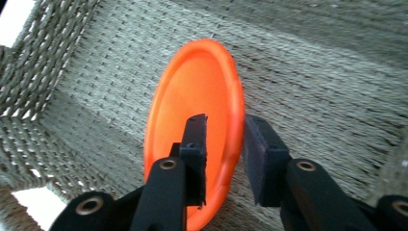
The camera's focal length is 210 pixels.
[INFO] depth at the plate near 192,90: 184 mm
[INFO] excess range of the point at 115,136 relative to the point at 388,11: 79 mm
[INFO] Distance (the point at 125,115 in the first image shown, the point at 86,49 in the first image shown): 120 mm
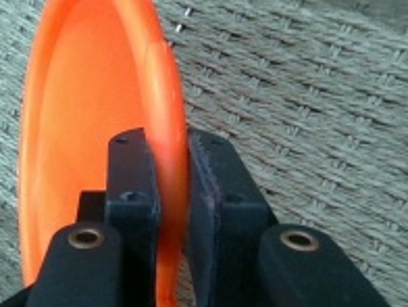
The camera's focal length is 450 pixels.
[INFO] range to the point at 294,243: 74 mm
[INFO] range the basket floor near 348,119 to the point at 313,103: 16 mm
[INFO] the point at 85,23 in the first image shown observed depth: 285 mm
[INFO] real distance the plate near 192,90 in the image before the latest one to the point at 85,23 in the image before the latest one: 211 mm
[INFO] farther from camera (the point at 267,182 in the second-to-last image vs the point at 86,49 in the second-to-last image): the point at 86,49 in the second-to-last image
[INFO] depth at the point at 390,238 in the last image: 197 mm
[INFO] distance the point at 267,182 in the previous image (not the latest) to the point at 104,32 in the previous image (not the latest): 293 mm
